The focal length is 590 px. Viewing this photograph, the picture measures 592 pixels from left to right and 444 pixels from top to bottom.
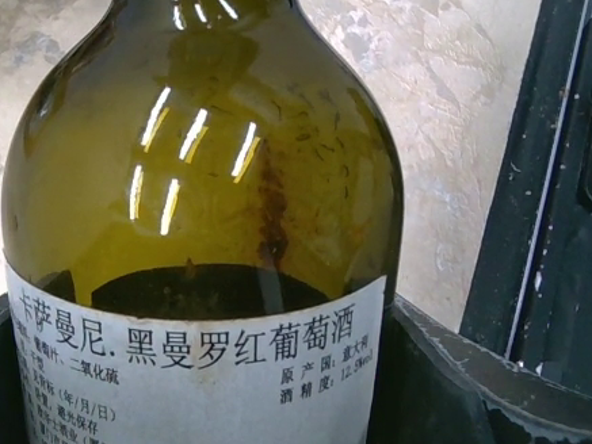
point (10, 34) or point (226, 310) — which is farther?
point (10, 34)

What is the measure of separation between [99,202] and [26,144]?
0.021 m

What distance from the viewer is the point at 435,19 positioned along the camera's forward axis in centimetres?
36.1

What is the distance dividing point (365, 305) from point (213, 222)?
29 mm

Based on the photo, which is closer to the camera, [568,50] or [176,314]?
[176,314]

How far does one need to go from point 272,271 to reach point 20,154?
0.046m

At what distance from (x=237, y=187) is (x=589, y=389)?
24.7 cm

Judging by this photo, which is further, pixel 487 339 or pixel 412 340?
pixel 487 339

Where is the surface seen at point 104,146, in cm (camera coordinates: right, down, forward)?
(-2.8, -1.1, 8.2)

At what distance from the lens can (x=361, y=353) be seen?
9.7 centimetres

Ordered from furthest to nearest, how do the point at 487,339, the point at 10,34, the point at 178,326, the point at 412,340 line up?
1. the point at 10,34
2. the point at 487,339
3. the point at 412,340
4. the point at 178,326

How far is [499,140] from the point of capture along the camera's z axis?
0.328 metres

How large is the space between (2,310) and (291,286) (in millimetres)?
64

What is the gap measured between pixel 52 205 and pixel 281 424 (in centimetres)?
4.8

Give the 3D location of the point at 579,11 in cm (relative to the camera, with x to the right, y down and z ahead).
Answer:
(17.2, -12.9, 36.7)

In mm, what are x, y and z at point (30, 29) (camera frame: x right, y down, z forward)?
(-168, -122, 349)

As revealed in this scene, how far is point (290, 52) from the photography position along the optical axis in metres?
0.091

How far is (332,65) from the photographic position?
0.098 metres

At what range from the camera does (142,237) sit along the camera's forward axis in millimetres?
80

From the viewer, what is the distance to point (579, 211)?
0.309 m

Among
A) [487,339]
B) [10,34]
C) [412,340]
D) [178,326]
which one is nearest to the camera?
[178,326]

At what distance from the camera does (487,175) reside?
319 mm

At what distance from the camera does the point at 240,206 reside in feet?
0.267
